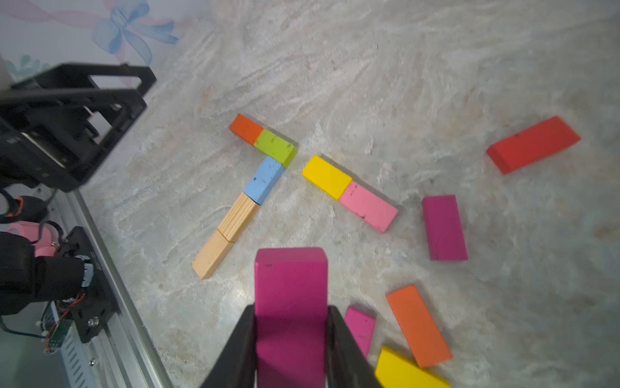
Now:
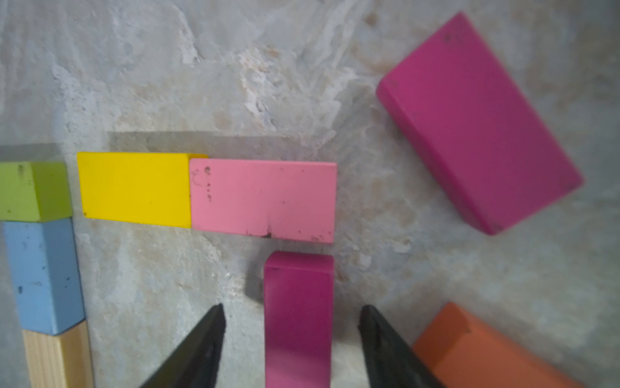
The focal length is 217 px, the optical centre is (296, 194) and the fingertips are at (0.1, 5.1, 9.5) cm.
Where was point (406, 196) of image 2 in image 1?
[415, 238]
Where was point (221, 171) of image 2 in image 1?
[360, 190]
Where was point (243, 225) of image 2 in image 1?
[356, 209]
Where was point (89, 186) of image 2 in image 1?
[310, 166]
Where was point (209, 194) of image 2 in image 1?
[351, 193]
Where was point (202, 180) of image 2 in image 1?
[352, 188]
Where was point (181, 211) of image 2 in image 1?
[338, 192]
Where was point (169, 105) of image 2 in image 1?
[349, 160]
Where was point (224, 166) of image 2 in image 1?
[362, 189]
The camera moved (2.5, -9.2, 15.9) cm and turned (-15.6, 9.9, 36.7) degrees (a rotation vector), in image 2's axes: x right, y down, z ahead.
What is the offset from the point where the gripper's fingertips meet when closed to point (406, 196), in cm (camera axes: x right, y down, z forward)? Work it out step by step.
Same point in image 1: (415, 238)
Lens distortion: small, but non-square pixels can throw off triangulation
Depth ≈ 9.0 cm
Right of the camera = (x − centre x) × depth ÷ focal length = (406 − 296) × 9.0 ÷ 217 = 4.6 cm
Down from the camera = (y − centre y) × depth ÷ focal length = (196 − 194) × 9.0 ÷ 217 = 0.1 cm
Offset = (right, down, depth) − fingertips = (4.6, 0.1, 9.0) − (0.1, 5.1, 9.5) = (4.5, -5.0, -0.5) cm
Would closing now pinch that exact spot? no
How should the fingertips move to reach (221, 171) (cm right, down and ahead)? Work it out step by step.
Same point in image 1: (360, 190)
Lens distortion: small
With the camera's turn undone = (360, 190) rotated by (15.6, -9.9, -36.7) degrees = (292, 106)
Disparity in x = 292 − 221 = 71 px
Pixels from centre = 292 − 296 = -4 px
Depth = (focal length × move right − pixels from centre × move ahead) ÷ disparity = (217 × 2.5 − (-4) × 15.9) ÷ 71 = (542.5 − (-63.6)) ÷ 71 = 606.1 ÷ 71 = 8.5 cm
Right of the camera = (x − centre x) × depth ÷ focal length = (221 − 296) × 8.5 ÷ 217 = -2.9 cm
Down from the camera = (y − centre y) × depth ÷ focal length = (171 − 194) × 8.5 ÷ 217 = -0.9 cm
Offset = (right, down, depth) − fingertips = (-2.9, -0.9, 8.5) − (0.1, 5.1, 9.5) = (-3.0, -6.0, -1.0) cm
Would closing now pinch that exact spot? no
